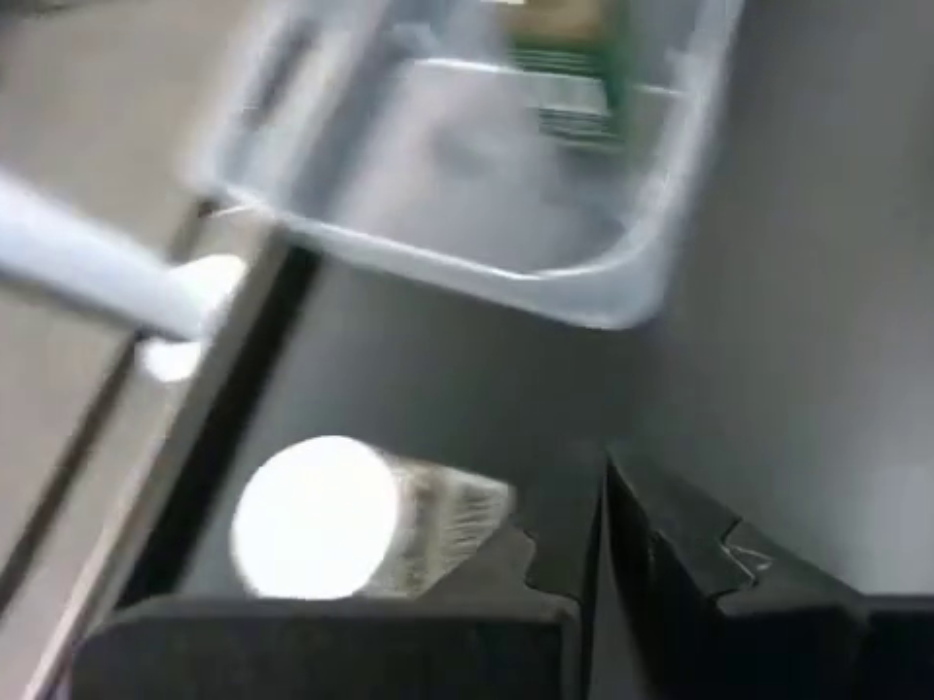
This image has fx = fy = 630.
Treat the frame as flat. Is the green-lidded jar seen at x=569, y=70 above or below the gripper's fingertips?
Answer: Above.
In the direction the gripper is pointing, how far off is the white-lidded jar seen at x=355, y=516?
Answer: 1.7 inches.
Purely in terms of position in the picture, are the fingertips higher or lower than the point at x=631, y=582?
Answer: Higher.
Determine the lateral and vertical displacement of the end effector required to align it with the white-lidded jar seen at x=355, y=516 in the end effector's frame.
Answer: Left 2.4 inches / down 1.6 inches.
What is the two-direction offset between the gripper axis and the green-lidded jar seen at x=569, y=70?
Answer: Left 0.1 inches / up 3.0 inches.
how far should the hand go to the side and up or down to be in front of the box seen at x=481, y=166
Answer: Left 1.7 inches / up 1.5 inches.
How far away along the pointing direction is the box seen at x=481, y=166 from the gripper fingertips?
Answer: 9.1 inches.
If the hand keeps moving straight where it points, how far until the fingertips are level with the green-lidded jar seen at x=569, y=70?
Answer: 6.6 inches.
